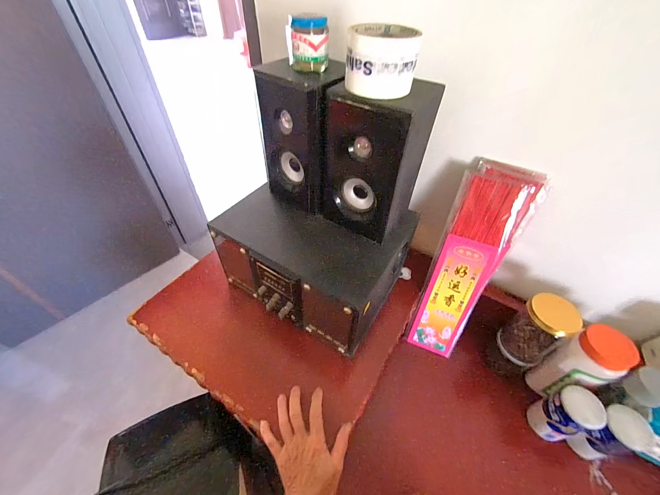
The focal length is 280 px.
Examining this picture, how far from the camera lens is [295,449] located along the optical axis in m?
0.408

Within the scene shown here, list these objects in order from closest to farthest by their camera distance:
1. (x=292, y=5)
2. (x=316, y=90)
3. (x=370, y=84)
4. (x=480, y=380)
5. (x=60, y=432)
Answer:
(x=370, y=84) < (x=316, y=90) < (x=292, y=5) < (x=480, y=380) < (x=60, y=432)

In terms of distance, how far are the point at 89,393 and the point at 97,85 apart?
1.458 meters

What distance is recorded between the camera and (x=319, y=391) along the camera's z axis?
458 mm

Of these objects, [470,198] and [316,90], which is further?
[470,198]

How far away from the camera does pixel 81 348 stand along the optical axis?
4.839 feet

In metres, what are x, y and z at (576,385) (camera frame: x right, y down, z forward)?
(0.449, 0.251, 0.517)

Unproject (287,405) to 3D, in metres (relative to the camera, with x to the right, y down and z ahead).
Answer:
(-0.068, 0.252, 0.451)

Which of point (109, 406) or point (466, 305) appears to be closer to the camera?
point (466, 305)

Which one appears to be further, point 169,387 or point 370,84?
point 169,387

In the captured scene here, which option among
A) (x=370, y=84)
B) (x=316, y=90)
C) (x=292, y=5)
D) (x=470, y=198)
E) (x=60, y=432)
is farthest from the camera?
(x=60, y=432)

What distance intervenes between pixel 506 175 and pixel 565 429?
0.460m

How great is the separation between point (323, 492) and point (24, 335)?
175.1 cm

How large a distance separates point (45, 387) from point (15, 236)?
0.746 meters

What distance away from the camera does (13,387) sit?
1.302 meters

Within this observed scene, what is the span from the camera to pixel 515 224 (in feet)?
1.655

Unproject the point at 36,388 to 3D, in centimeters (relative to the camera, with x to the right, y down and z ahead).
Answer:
(-140.1, 67.3, 135.1)

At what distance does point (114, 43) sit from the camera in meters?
1.073

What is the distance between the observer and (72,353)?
1459mm

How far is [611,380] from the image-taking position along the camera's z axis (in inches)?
19.10

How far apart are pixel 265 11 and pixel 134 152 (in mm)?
1078

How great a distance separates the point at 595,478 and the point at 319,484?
53.0cm

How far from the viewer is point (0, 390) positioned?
1265 millimetres
